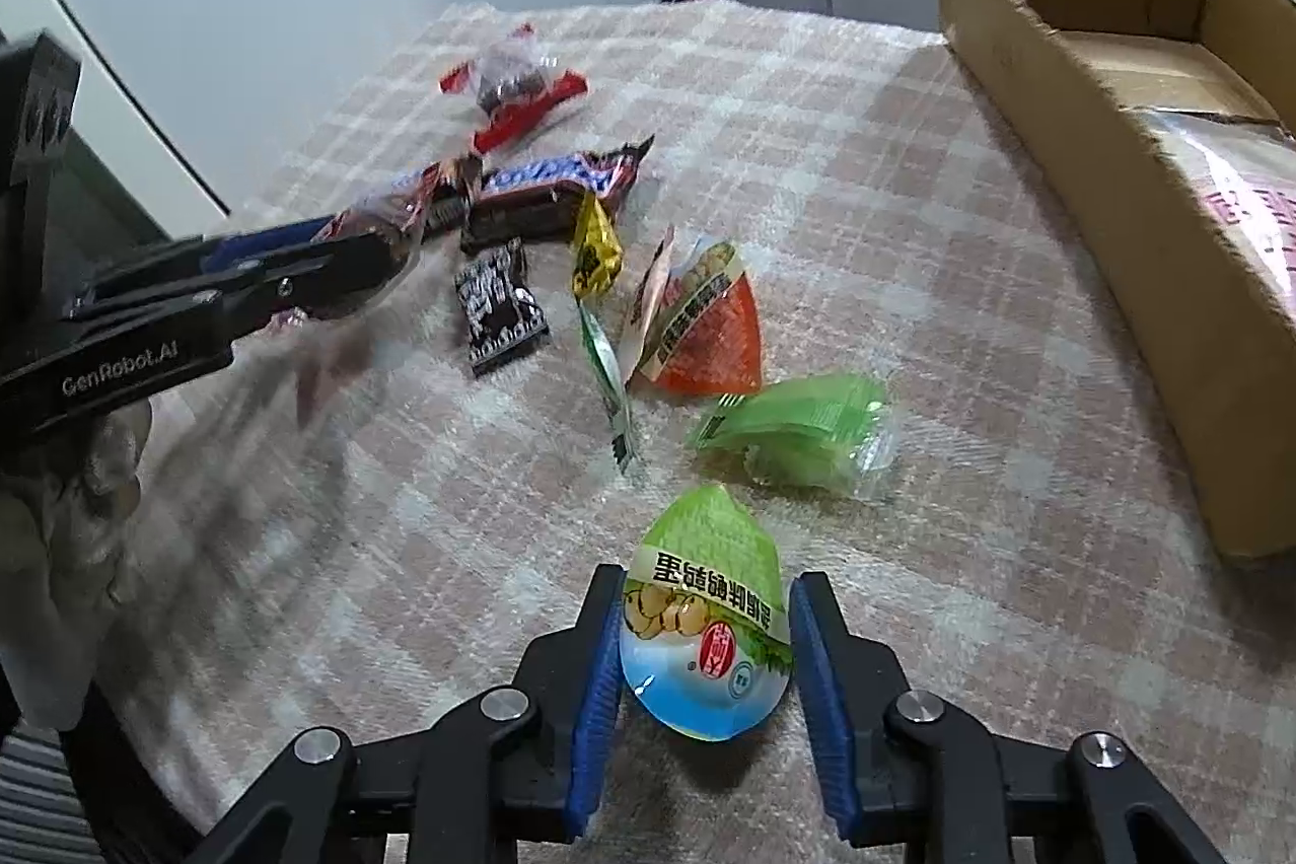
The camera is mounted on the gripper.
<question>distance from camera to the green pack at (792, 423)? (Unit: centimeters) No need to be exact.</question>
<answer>about 13 cm</answer>
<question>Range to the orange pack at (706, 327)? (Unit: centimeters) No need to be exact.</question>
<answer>about 15 cm</answer>
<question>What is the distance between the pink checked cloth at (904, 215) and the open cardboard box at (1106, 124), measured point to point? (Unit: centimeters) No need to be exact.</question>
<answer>about 8 cm</answer>
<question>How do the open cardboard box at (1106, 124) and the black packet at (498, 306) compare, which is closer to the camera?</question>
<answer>the open cardboard box</answer>
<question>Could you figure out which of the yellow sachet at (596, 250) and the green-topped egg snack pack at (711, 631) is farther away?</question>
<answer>the yellow sachet</answer>
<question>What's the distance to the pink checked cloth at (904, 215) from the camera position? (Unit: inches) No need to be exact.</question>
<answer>about 7 in</answer>
